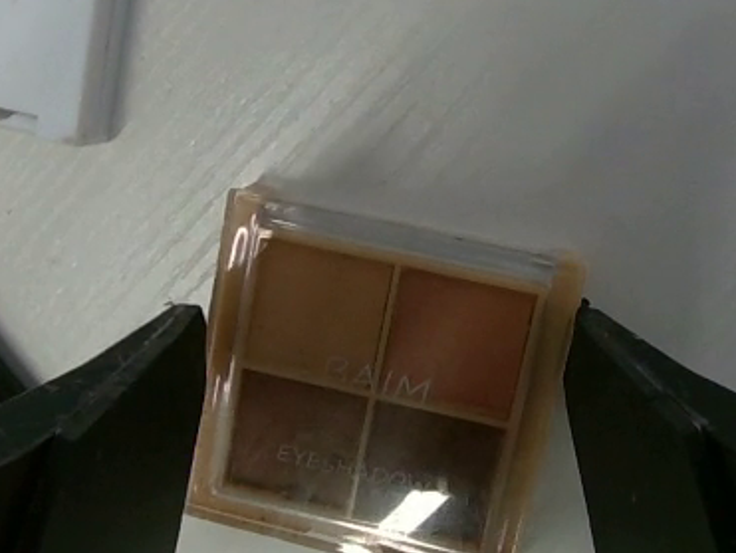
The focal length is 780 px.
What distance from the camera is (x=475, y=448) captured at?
14.4 centimetres

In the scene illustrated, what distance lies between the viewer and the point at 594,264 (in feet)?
0.48

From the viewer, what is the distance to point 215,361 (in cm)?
14.9

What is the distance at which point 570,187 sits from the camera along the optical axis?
0.14 m

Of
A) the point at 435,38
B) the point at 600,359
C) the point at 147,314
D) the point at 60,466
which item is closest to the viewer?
the point at 60,466

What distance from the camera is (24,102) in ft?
0.49

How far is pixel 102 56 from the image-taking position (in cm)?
14.7

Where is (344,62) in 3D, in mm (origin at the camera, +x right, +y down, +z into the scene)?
(-5, -41, 146)

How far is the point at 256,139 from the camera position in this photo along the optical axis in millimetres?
152

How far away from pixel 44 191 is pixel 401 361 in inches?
3.24

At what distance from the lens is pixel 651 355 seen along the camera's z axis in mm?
113

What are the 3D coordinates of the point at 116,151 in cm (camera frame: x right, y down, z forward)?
(-5.1, -2.5, 15.7)

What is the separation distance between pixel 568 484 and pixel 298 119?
8.9 centimetres

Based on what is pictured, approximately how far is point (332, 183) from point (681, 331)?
7.2cm

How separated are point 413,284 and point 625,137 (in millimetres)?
48

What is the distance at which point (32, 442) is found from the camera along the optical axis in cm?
8.5

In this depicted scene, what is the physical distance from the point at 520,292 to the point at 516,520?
0.04 metres

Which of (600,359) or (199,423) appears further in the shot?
(199,423)

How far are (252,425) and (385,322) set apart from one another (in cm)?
3.3

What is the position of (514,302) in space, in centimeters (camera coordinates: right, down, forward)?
(2.6, 0.4, 13.8)

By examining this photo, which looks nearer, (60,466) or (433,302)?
(60,466)

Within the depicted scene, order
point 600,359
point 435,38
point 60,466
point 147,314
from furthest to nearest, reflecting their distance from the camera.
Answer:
point 147,314 > point 435,38 > point 600,359 > point 60,466
